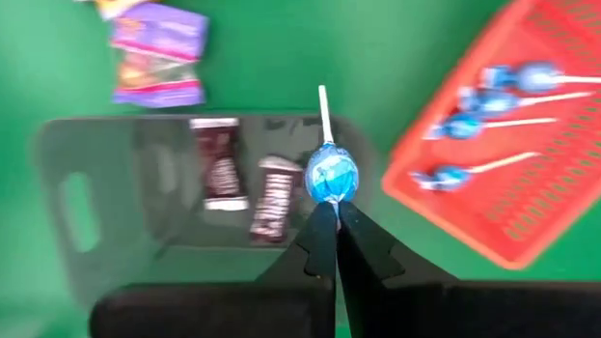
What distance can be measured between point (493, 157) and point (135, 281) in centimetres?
29.3

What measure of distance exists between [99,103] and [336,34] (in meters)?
0.197

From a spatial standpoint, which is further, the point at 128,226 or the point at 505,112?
the point at 128,226

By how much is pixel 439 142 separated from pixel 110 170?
25.3 cm

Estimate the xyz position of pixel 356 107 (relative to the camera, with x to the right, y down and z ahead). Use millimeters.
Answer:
(43, -47, 242)

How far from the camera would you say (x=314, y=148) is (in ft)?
0.817

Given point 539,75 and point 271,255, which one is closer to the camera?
point 539,75

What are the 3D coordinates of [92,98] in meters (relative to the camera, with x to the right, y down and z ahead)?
(-0.169, -0.058, 0.255)

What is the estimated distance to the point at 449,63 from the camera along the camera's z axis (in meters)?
0.227

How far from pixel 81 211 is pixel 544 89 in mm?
369

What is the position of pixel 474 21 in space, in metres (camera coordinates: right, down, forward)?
(0.122, -0.103, 0.219)

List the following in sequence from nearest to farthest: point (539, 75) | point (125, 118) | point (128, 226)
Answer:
1. point (539, 75)
2. point (125, 118)
3. point (128, 226)

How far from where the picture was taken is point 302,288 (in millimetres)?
35

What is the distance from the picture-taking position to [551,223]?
7.94 inches

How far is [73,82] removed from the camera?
0.252 metres

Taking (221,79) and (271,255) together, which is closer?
(221,79)

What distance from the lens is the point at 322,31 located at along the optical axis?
8.96 inches

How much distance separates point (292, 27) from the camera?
8.99 inches

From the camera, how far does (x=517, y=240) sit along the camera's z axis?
0.706ft

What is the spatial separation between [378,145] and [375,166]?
1.8 centimetres

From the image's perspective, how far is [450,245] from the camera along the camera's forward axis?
269 millimetres

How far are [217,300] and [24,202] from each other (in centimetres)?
35.3

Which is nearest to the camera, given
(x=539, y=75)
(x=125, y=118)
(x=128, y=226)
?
(x=539, y=75)
